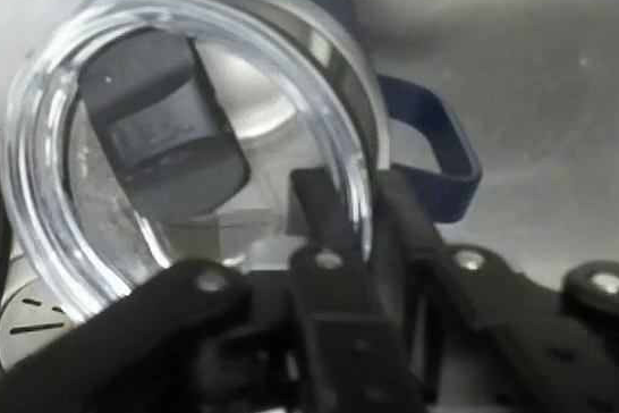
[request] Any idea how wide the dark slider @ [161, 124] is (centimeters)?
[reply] The dark slider @ [161, 124]: about 3.0 cm.
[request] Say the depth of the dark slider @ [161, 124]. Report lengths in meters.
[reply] Somewhere near 0.193 m.
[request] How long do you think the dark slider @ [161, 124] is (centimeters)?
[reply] 4.6 cm or so.
